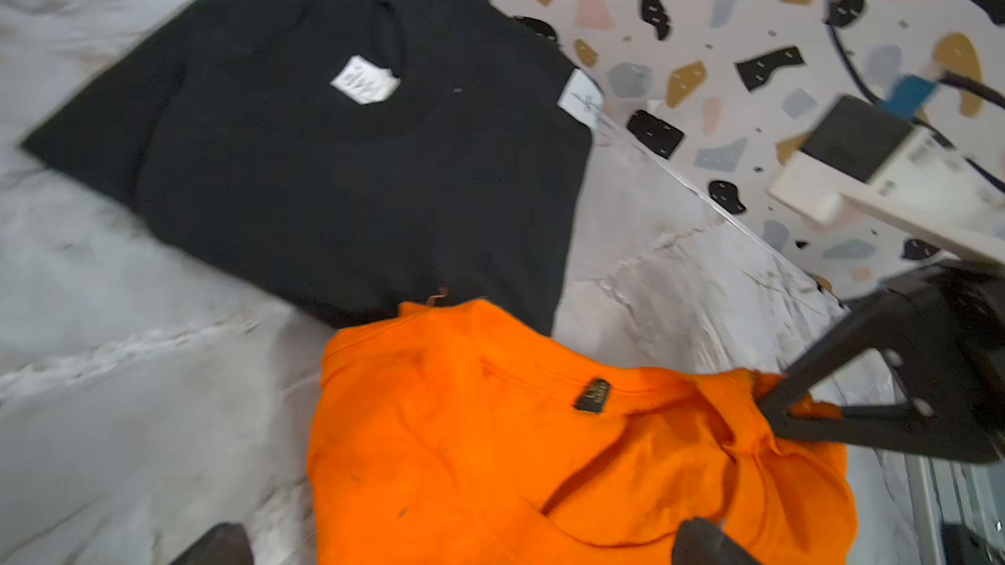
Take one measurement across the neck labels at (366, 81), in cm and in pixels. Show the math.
Real span ≈ 2.9 cm
Edges: (344, 66), (389, 97)
Apparent span = √((389 − 344)² + (97 − 66)²) = 55 px
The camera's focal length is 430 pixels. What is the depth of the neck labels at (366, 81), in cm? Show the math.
Distance = focal length × real span ÷ apparent span = 430 × 2.9 ÷ 55 = 22.7 cm
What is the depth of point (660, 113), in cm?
39.0
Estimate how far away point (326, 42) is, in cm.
24.2
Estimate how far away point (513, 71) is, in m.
0.292
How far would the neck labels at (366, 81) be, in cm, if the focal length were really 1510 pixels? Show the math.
Distance = focal length × real span ÷ apparent span = 1510 × 2.9 ÷ 55 = 79.6 cm
